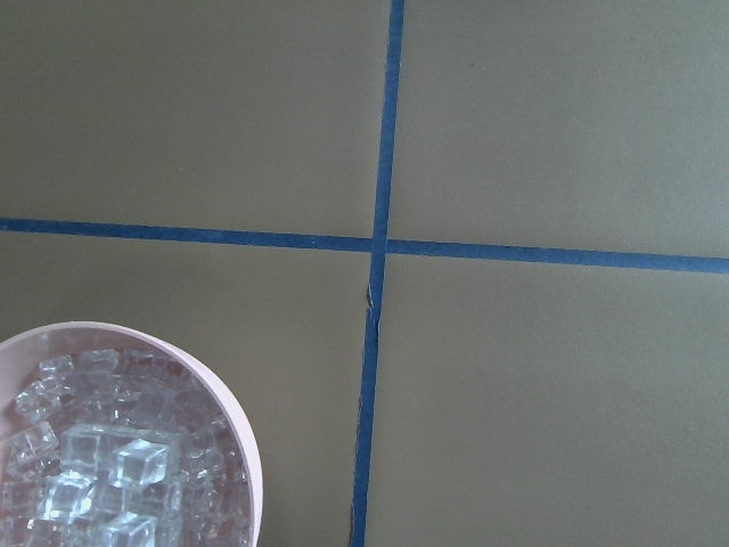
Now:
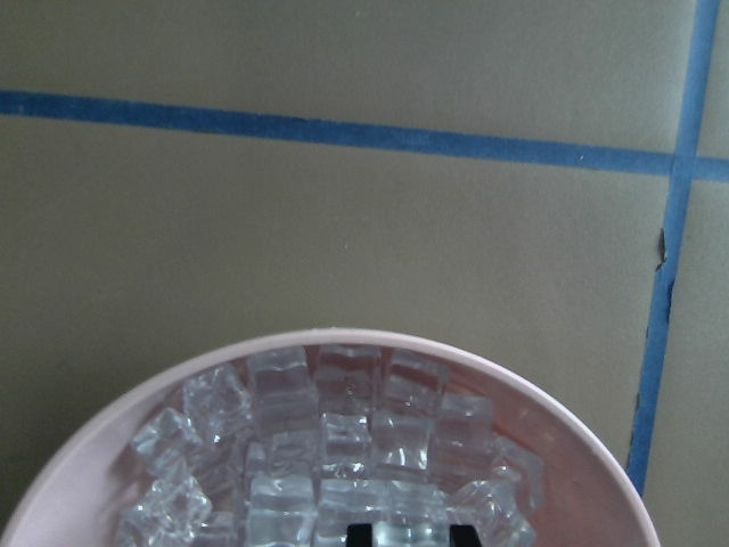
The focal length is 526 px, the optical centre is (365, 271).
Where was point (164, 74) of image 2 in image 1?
[78, 204]
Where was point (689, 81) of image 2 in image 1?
[378, 193]
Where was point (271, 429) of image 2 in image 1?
[89, 394]
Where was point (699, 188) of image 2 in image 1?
[391, 258]
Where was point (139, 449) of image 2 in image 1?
[19, 402]
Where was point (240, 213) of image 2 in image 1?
[113, 280]
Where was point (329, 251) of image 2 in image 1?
[162, 302]
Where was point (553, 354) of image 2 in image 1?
[300, 369]
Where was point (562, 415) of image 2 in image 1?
[187, 365]
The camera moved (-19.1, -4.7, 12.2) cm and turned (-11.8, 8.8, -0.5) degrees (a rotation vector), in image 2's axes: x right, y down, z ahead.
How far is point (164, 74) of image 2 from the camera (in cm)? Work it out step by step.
In image 1: (78, 204)
Lens distortion: small
With the camera's turn undone = (78, 204) rotated by (11.8, -8.8, 0.5) degrees = (-56, 72)
Disparity in x = -56 - 164 = -220 px
Pixels from centre = -56 - 365 = -421 px
Depth = (focal length × move right - pixels from centre × move ahead) / disparity = (526 × (-19.1) - (-421) × 12.2) / (-220) = (-10046.6 - (-5136.2)) / (-220) = -4910.4 / (-220) = 22.3 cm
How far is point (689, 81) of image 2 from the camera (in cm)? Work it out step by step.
In image 1: (378, 193)
Lens distortion: small
With the camera's turn undone = (378, 193) rotated by (11.8, -8.8, 0.5) degrees = (296, 76)
Disparity in x = 296 - 689 = -393 px
Pixels from centre = 296 - 365 = -69 px
Depth = (focal length × move right - pixels from centre × move ahead) / disparity = (526 × (-19.1) - (-69) × 12.2) / (-393) = (-10046.6 - (-841.8)) / (-393) = -9204.8 / (-393) = 23.4 cm
